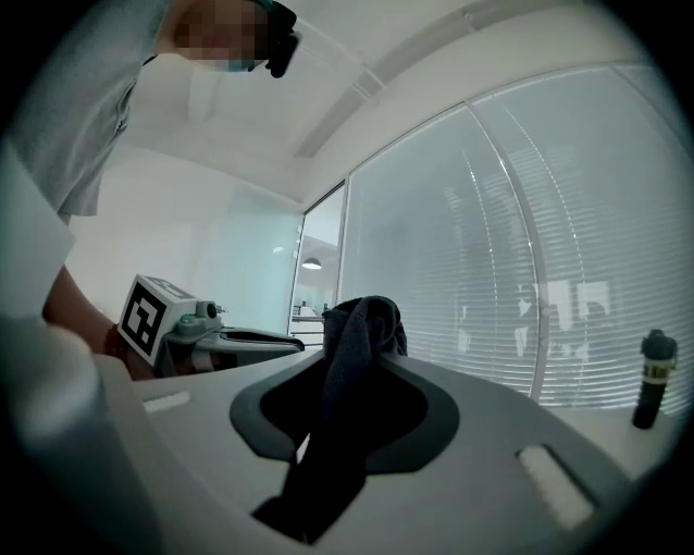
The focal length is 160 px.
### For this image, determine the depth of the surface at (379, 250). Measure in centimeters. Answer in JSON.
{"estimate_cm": 93.7}

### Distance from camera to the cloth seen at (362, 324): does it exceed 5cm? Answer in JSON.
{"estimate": true}

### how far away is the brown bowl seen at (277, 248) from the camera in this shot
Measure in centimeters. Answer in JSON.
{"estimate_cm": null}

